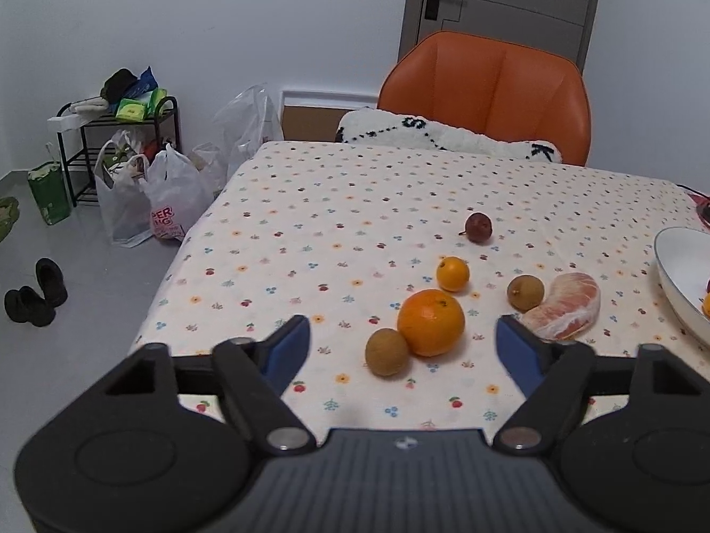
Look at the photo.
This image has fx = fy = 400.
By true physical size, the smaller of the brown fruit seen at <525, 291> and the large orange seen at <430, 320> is the brown fruit.
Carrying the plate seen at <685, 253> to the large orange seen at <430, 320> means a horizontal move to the left in the frame.
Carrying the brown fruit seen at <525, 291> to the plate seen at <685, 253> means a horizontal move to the right in the frame.
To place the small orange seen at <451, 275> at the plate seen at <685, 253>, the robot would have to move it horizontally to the right in the image.
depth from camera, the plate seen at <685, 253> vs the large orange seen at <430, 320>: farther
